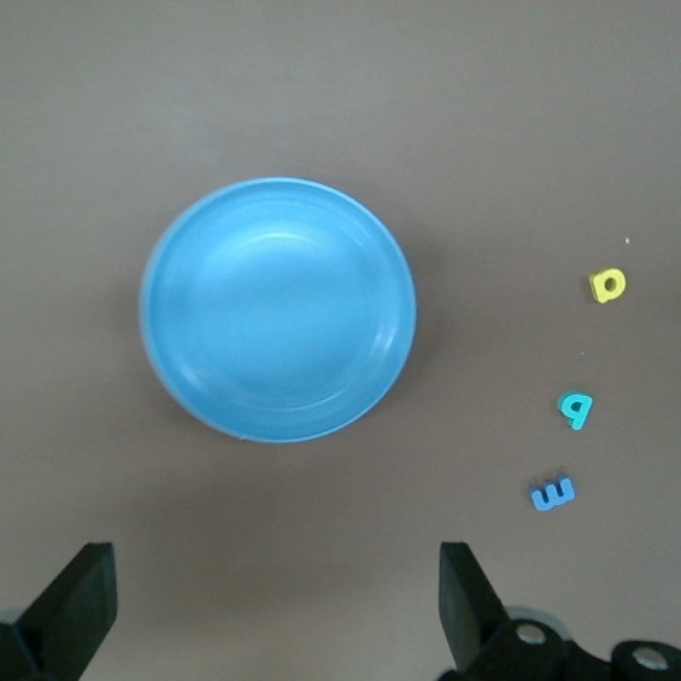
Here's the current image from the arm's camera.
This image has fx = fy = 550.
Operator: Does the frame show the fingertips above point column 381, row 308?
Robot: No.
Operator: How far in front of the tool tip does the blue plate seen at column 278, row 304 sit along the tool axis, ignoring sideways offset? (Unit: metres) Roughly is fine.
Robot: Around 0.26 metres to go.
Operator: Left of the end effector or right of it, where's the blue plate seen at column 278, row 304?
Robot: Looks like left.
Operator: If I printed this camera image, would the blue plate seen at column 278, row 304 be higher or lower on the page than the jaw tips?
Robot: In the camera image, the blue plate seen at column 278, row 304 appears higher than the jaw tips.
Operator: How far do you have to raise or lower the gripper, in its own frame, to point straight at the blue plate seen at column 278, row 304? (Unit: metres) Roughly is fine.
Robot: You'd move 0.07 metres up.
